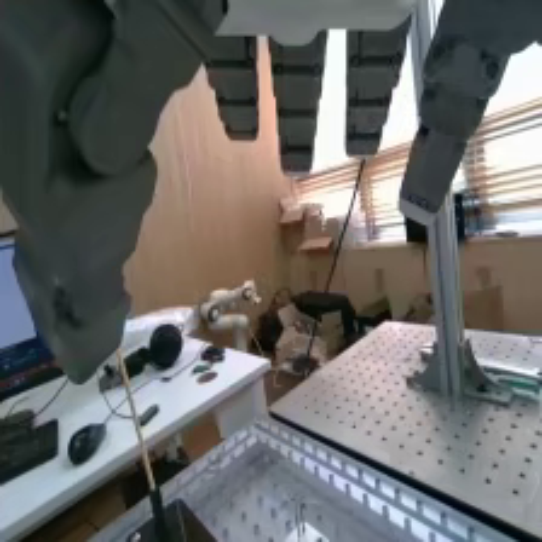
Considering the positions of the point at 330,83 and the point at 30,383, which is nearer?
the point at 30,383

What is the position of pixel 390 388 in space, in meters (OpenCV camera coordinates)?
(0.192, 0.147, 0.546)

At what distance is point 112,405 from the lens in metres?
0.88

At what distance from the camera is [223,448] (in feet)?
1.63

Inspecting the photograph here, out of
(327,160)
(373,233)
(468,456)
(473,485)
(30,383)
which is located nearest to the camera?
(473,485)

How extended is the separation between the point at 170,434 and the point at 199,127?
2.53 meters

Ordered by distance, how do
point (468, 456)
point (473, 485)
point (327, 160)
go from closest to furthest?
point (473, 485)
point (468, 456)
point (327, 160)

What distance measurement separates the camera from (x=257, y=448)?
1.578 feet

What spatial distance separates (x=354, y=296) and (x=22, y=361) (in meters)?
2.50

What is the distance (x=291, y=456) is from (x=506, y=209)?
7.522ft

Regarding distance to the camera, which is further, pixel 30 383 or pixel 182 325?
pixel 182 325

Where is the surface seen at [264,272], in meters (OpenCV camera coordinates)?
(-0.095, 0.017, 3.362)

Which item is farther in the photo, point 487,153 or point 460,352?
point 487,153

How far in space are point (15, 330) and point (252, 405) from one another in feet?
2.09

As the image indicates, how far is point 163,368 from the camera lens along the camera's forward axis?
41.10 inches

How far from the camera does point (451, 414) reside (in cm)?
45.4

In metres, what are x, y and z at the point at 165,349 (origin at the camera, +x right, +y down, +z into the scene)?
(-0.339, 0.188, 1.035)

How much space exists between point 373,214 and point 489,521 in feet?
8.99

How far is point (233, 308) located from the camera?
10.254 feet

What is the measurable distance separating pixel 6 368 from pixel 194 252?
2010 mm

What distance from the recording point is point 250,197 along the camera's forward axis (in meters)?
3.27

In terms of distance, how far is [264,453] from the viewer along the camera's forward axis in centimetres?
46.9

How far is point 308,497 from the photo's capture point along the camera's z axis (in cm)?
38.1
